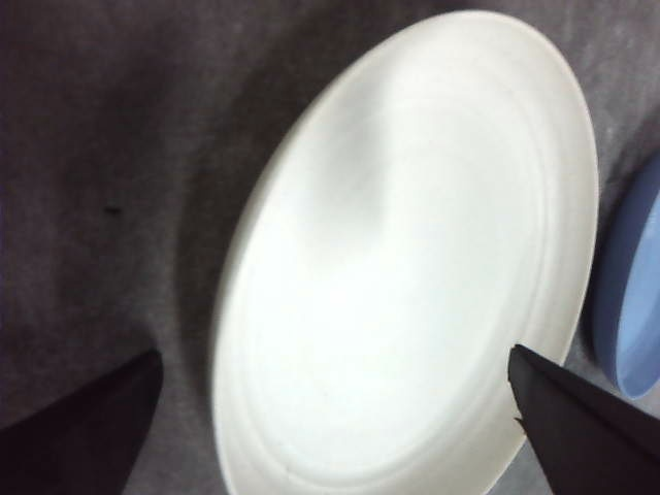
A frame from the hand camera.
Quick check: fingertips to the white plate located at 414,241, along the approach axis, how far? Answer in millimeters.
Still 73 millimeters.
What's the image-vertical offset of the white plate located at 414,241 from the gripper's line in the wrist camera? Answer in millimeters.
That's 7 millimeters up, gripper frame.
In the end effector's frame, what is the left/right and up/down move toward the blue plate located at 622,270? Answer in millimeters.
Shift 170 millimeters right and 41 millimeters down.
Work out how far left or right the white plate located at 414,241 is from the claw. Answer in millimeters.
30 millimeters right, roughly.
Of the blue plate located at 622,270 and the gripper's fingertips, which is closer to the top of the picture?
The blue plate located at 622,270 is nearer the top of the picture than the gripper's fingertips.
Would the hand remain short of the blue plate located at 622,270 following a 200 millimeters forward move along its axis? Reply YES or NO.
NO
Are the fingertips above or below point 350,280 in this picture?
In the picture, the fingertips are below point 350,280.
